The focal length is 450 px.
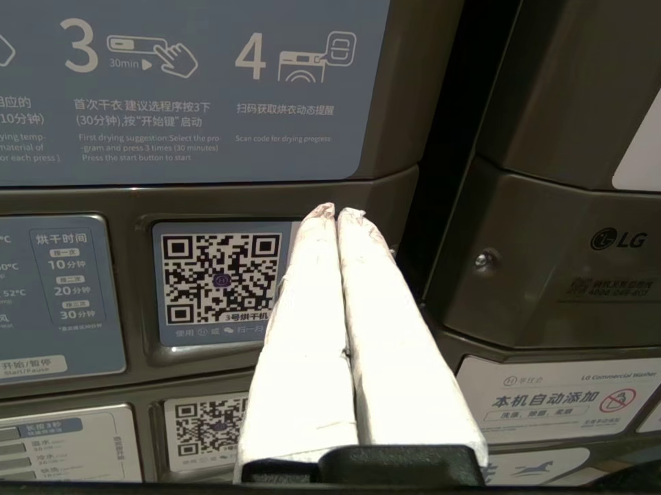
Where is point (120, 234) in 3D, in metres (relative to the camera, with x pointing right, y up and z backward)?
(-0.100, 0.007, -0.207)

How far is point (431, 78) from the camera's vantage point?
23.1 centimetres

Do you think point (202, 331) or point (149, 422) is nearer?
point (202, 331)

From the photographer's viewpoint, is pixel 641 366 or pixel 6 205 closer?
pixel 6 205

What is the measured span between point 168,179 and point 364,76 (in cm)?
10.0

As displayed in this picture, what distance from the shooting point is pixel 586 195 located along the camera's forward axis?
0.28 metres

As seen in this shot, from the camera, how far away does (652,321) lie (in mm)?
358

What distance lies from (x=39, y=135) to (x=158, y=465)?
255mm

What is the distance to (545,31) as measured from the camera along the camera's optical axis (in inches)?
9.73

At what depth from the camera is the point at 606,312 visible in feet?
1.12

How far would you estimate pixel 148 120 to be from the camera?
0.18 meters

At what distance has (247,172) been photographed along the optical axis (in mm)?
210

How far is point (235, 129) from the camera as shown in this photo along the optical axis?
197 millimetres

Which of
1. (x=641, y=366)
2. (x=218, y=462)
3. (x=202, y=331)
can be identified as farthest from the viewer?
(x=641, y=366)

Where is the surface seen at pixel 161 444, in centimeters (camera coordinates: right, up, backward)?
(-12.1, -14.1, -31.0)

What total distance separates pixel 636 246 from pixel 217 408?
29.9 centimetres

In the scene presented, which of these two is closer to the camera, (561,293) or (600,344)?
(561,293)

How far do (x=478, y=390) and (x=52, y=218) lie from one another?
1.090 ft

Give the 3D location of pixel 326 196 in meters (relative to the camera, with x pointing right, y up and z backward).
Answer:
(-0.003, 0.027, -0.234)

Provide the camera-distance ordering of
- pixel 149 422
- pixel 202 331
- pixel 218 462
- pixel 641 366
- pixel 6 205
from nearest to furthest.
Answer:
pixel 6 205 → pixel 202 331 → pixel 149 422 → pixel 218 462 → pixel 641 366

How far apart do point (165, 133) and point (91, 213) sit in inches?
2.02

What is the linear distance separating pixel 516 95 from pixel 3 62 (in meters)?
0.25

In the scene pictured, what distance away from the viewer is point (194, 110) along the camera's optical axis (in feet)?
0.61
